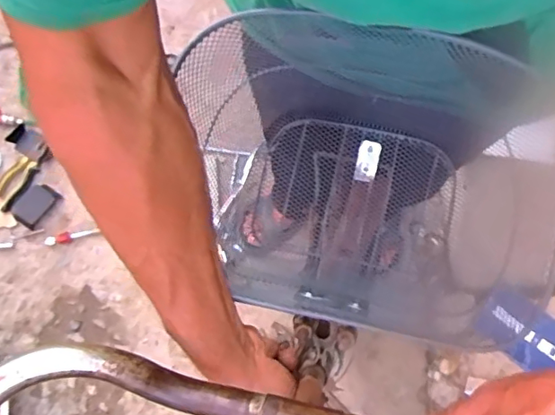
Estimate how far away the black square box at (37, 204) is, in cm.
128.3
